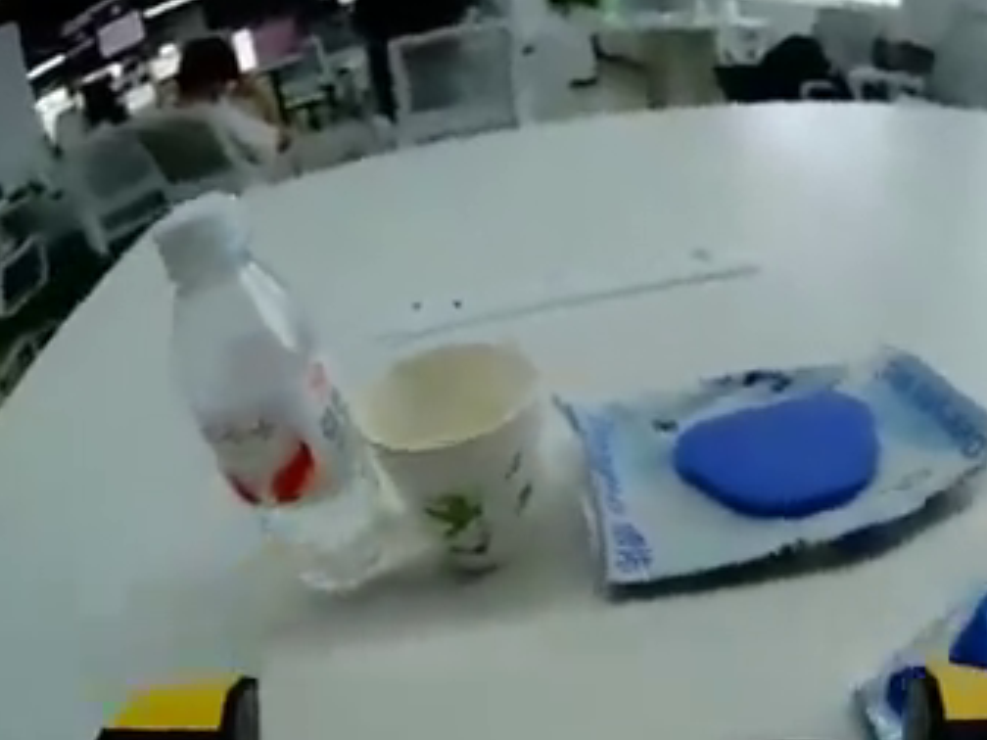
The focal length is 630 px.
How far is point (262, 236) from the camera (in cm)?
66.9
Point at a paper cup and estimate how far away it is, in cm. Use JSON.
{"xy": [453, 412], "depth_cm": 25.0}
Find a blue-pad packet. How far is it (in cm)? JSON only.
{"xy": [662, 530], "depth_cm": 26.8}
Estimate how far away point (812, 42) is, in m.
2.04
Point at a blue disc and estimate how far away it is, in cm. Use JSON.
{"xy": [800, 456], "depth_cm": 28.5}
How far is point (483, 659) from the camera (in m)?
0.23
